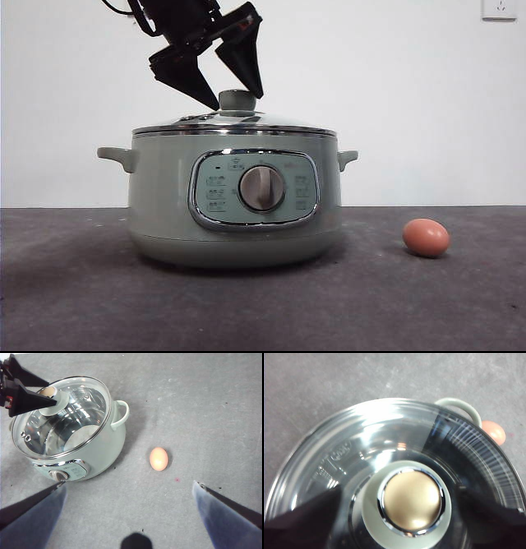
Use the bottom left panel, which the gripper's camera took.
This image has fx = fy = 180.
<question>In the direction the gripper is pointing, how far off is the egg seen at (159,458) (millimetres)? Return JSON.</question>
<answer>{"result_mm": 266}</answer>
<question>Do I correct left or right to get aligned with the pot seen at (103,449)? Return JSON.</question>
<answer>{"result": "left"}</answer>
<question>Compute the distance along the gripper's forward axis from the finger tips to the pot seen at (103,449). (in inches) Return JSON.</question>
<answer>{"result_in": 10.1}</answer>
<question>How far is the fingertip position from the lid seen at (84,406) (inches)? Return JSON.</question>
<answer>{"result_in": 15.6}</answer>
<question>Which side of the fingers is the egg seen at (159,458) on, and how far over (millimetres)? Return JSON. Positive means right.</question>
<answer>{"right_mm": 58}</answer>
